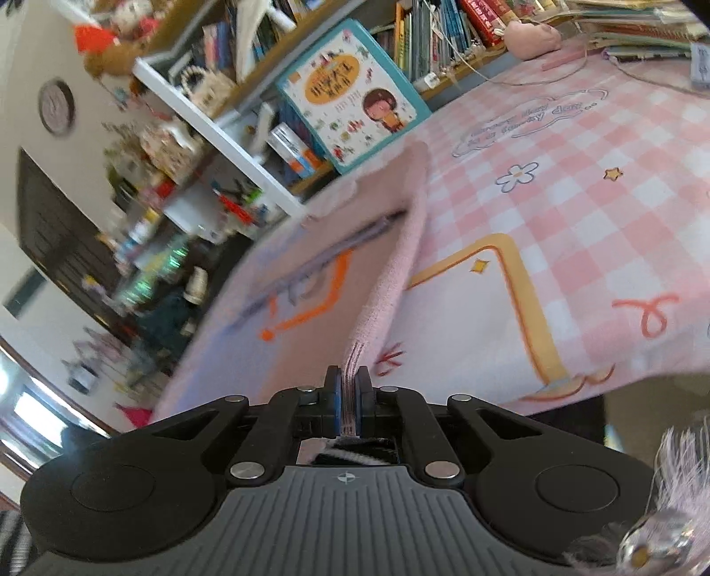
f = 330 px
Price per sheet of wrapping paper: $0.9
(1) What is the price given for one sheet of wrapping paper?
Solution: $0.9
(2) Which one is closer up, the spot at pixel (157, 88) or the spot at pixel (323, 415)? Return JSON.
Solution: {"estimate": "spot at pixel (323, 415)"}
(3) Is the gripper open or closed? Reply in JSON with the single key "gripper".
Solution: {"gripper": "closed"}
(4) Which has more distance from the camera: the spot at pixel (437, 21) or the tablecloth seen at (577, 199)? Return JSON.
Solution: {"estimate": "spot at pixel (437, 21)"}
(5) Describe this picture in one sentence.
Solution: A black gripper is at the edge of a table covered with a patterned pink cloth, with crowded shelves of books and other items behind it.
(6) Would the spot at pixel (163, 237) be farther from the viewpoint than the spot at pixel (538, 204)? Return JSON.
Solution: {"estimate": true}
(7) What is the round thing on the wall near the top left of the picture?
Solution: A dark-rimmed wall clock
